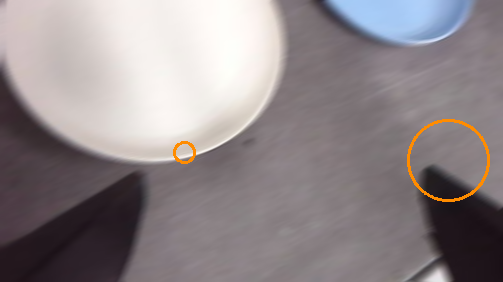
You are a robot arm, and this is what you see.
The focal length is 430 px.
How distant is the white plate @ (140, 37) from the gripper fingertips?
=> approximately 25.9 centimeters
